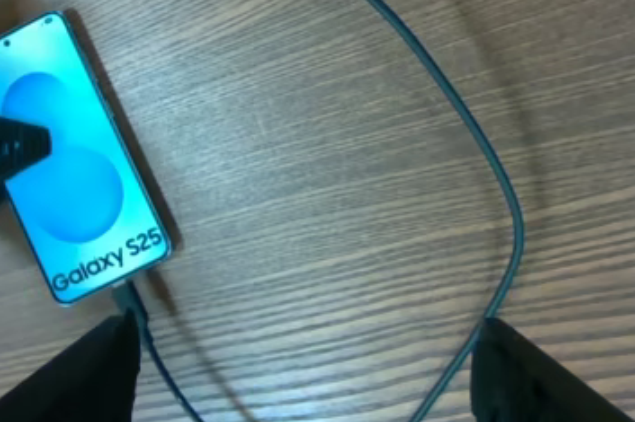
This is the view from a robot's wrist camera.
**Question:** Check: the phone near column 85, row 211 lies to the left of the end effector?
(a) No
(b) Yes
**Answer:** b

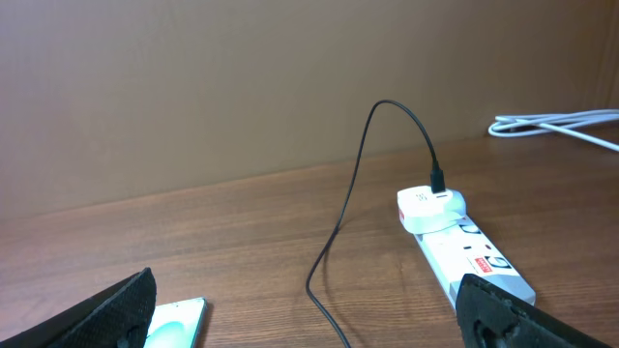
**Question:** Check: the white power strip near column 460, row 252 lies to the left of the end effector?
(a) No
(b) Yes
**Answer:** a

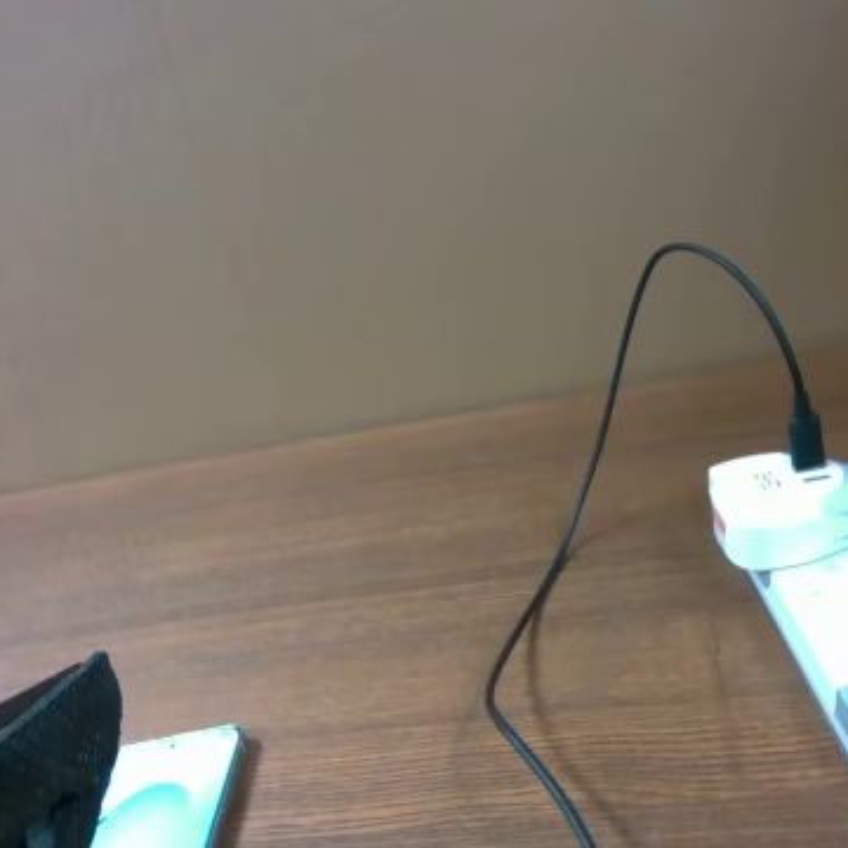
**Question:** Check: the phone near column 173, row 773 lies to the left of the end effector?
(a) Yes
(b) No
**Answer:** a

